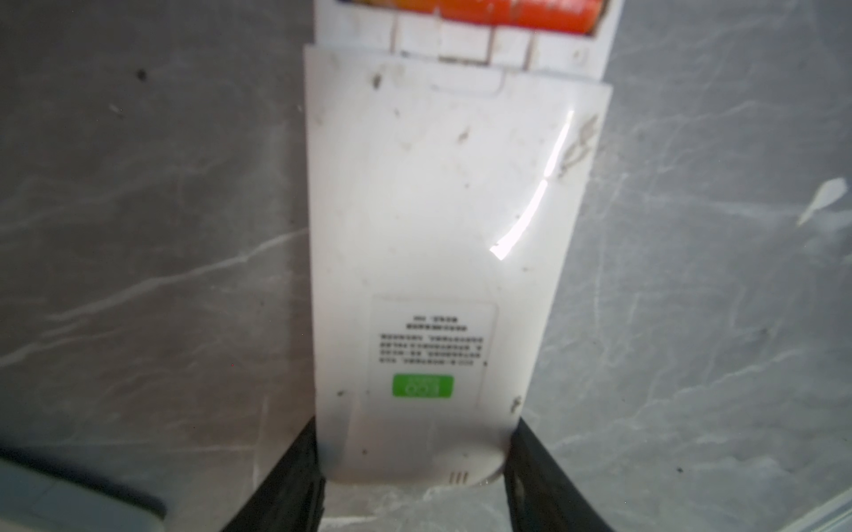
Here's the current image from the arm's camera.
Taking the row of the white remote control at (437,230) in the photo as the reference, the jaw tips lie below it.
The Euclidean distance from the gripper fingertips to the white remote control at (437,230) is 6.6 cm.
